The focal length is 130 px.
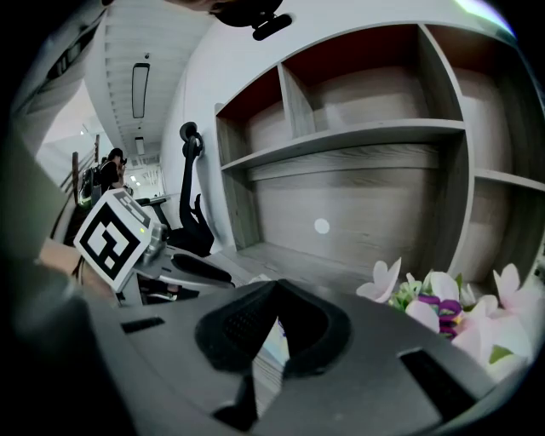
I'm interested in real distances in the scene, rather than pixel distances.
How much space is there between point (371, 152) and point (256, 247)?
1.695 feet

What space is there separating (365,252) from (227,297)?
378 mm

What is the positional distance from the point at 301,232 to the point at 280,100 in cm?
46.2

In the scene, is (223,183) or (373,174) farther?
(223,183)

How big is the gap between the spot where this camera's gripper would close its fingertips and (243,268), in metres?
0.342

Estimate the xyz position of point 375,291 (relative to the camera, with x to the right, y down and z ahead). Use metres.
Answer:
(0.102, 0.074, 0.100)

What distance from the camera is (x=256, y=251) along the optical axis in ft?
1.688

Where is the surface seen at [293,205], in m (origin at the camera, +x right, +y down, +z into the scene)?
(0.062, -0.043, 0.434)

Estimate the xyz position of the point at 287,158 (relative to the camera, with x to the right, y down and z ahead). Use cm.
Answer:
(3.8, -18.4, 37.6)

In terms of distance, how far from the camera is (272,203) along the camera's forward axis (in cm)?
49.2

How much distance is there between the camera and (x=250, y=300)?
0.073 m

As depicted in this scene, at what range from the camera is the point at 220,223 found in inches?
33.88

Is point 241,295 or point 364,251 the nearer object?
point 241,295

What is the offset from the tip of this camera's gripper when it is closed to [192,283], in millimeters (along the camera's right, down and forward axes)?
(-86, 22, 15)

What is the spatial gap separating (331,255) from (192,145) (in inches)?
31.62

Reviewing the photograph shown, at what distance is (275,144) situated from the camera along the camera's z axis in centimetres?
40.6

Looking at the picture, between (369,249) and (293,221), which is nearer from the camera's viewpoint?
(369,249)

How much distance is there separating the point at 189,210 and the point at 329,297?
2.688 ft

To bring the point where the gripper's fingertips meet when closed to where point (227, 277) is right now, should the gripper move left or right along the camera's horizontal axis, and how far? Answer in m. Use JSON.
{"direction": "left", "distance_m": 0.069}

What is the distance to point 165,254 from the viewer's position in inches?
5.48

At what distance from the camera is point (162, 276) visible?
100mm

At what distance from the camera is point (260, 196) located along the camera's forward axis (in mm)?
525

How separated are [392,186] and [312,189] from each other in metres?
0.215

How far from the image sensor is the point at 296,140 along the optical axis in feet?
0.742

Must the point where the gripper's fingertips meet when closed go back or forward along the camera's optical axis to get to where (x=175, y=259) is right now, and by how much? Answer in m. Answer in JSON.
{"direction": "forward", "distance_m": 0.043}

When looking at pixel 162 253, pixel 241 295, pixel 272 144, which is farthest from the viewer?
pixel 272 144

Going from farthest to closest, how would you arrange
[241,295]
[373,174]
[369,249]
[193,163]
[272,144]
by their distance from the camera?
[193,163], [272,144], [369,249], [373,174], [241,295]
